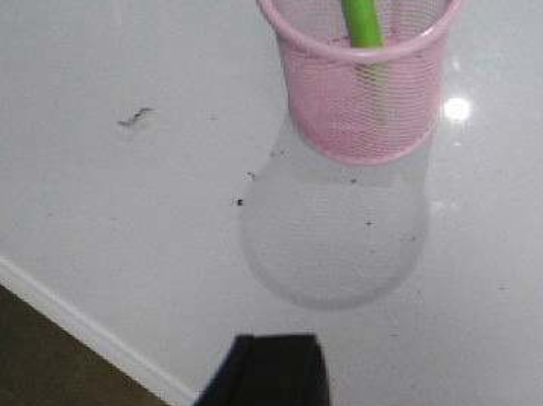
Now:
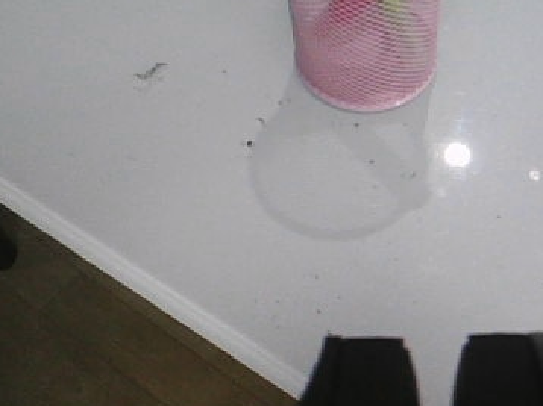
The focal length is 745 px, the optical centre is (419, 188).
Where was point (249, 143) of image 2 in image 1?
[239, 201]
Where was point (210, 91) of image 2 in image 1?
[197, 141]
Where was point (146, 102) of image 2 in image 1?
[129, 153]
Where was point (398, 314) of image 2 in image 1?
[395, 397]
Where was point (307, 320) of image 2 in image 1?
hidden
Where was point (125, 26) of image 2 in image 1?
[106, 64]
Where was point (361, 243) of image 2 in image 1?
[357, 316]
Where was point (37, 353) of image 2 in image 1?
[32, 330]
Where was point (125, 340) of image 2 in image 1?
hidden
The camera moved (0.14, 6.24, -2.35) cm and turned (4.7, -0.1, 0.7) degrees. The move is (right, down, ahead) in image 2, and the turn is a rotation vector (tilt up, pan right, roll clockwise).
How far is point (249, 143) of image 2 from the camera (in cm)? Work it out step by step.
In image 1: (239, 201)
Lens distortion: small
Without the rotation = (239, 201) rotated by (-4.7, 0.1, -0.7) degrees = (240, 265)
Parallax in y = 265 - 143 = 122 px
Pixels from centre = 265 - 188 = 77 px
Depth = (focal length × move down - pixels from centre × move ahead) / parallax = (745 × 6.24 - 77 × (-2.35)) / 122 = (4648.8 - (-180.95)) / 122 = 4829.75 / 122 = 39.6 cm
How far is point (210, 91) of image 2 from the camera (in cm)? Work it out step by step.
In image 1: (197, 141)
Lens distortion: small
Without the rotation = (197, 141) rotated by (-4.7, 0.1, -0.7) degrees = (199, 205)
Parallax in y = 205 - 91 = 114 px
Pixels from centre = 205 - 188 = 17 px
Depth = (focal length × move down - pixels from centre × move ahead) / parallax = (745 × 6.24 - 17 × (-2.35)) / 114 = (4648.8 - (-39.95)) / 114 = 4688.75 / 114 = 41.1 cm
